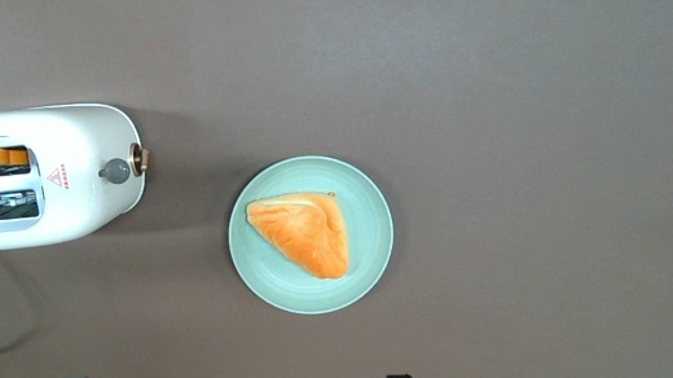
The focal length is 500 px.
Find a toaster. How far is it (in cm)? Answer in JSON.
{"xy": [80, 179], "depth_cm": 45.9}
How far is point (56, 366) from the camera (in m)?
0.677
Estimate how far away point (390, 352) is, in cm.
66.1
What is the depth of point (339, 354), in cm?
66.3
